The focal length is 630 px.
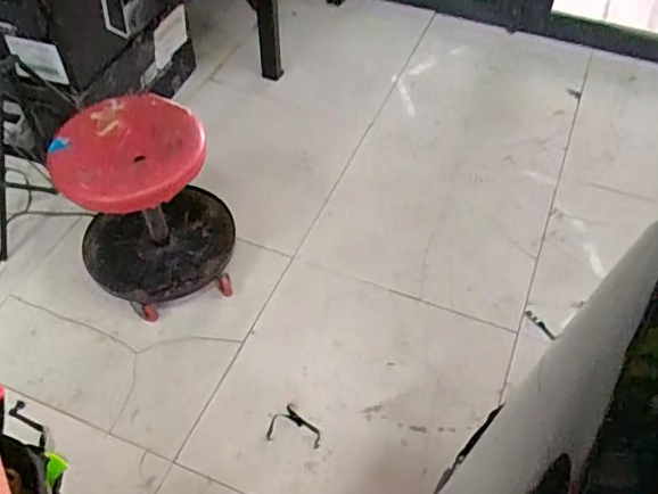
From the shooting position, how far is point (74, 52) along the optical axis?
159.2 centimetres

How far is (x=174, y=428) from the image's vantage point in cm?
138.8

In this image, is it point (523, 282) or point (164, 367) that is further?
point (523, 282)

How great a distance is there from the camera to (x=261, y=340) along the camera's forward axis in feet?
5.027

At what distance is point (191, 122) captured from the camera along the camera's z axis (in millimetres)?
1342

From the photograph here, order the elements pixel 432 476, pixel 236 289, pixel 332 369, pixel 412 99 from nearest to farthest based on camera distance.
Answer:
pixel 432 476, pixel 332 369, pixel 236 289, pixel 412 99

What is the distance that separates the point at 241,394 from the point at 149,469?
247 millimetres

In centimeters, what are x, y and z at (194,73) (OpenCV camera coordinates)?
(-42.5, -54.7, 200.1)

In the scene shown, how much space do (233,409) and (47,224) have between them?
0.749 meters

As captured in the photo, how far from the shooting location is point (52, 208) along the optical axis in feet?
5.627

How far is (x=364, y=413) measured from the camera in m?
1.414

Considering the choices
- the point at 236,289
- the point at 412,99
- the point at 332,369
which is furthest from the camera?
the point at 412,99

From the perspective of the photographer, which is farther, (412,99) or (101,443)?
(412,99)

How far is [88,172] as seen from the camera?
4.242 ft

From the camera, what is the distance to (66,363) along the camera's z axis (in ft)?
4.816

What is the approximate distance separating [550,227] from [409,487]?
856 millimetres

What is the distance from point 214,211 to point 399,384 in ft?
2.125

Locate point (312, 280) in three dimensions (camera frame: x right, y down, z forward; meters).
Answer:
(-0.043, 0.088, 1.659)

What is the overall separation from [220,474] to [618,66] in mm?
1861

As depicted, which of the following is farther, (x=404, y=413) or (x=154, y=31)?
(x=154, y=31)

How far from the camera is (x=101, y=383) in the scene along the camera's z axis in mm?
1449

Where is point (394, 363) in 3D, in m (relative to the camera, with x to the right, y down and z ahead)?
(0.154, 0.274, 1.490)

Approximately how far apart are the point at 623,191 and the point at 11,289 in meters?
1.731
